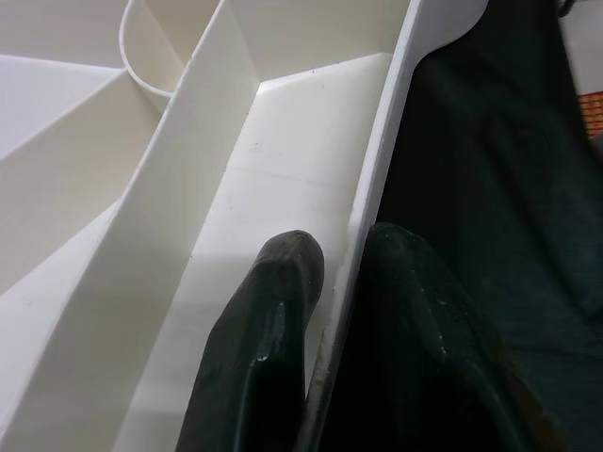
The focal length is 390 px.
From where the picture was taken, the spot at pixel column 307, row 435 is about 0.068 m away.
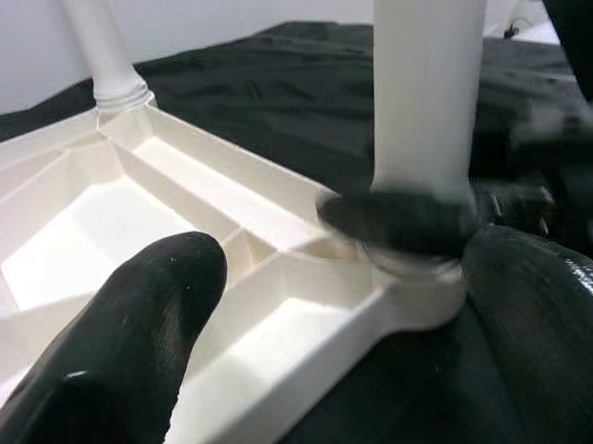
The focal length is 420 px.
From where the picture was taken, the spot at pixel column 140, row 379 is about 0.062 m away.
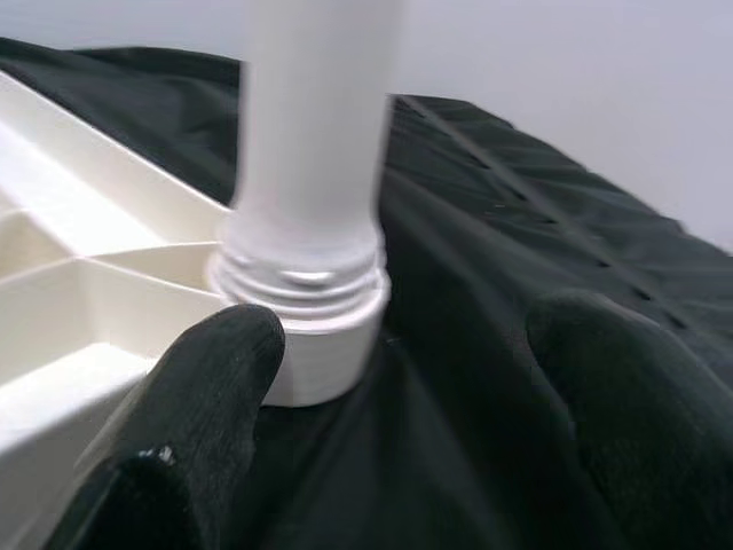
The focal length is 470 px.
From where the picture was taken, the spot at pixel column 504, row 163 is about 0.399 m away.
